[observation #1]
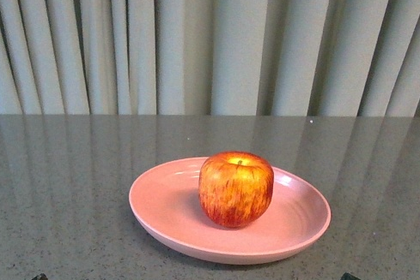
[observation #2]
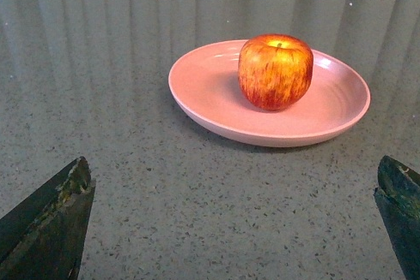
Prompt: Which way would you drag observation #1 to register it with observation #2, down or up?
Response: up

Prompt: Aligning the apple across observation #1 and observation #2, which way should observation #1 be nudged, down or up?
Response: up

